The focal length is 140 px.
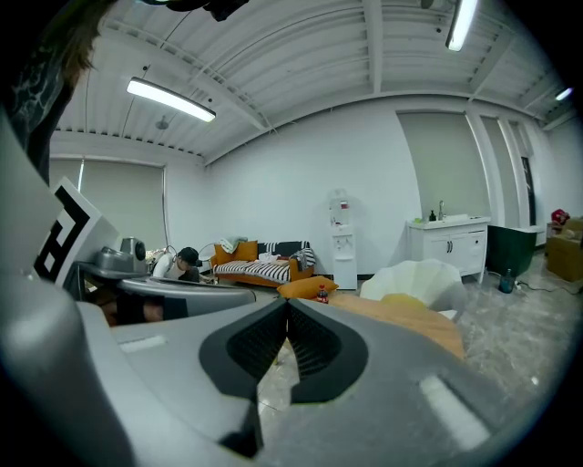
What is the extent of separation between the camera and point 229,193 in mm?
2716

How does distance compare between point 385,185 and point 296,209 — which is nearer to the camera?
point 385,185

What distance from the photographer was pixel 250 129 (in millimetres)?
2164

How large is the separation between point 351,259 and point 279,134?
2.289 meters

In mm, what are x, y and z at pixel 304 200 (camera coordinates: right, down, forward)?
(229, -464, 2061)

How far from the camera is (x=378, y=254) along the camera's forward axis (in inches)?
66.38

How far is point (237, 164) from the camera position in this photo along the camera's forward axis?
256.0 centimetres

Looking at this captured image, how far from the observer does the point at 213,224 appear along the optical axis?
303.2 cm

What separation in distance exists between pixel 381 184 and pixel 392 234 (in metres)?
0.683

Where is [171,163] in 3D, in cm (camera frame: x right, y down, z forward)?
(-243.9, -138.5, 216.5)

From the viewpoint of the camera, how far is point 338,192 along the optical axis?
1634mm

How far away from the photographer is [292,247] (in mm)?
2156

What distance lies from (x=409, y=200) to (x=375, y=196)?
0.462m

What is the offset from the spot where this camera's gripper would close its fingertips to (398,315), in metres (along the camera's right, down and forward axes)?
(0.533, 0.355, 0.394)

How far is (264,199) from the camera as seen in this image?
2.359 meters

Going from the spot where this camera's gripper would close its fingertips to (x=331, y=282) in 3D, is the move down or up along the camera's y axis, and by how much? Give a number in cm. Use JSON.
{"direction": "down", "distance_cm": 28.6}

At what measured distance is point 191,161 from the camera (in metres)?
2.541

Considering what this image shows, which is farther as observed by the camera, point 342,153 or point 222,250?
point 222,250

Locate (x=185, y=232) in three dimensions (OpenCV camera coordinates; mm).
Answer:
(-2185, 31, 2490)

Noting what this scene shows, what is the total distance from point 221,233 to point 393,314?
317.6 centimetres

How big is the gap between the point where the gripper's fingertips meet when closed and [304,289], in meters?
0.746

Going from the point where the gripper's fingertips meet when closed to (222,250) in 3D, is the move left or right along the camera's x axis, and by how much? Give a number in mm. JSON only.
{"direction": "left", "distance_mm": 1187}

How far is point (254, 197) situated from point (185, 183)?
1648mm

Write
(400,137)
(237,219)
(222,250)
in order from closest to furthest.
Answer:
(400,137) → (222,250) → (237,219)

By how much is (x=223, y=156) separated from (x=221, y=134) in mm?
595

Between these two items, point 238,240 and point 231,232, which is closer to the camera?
point 238,240

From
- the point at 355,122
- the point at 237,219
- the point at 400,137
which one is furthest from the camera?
the point at 237,219
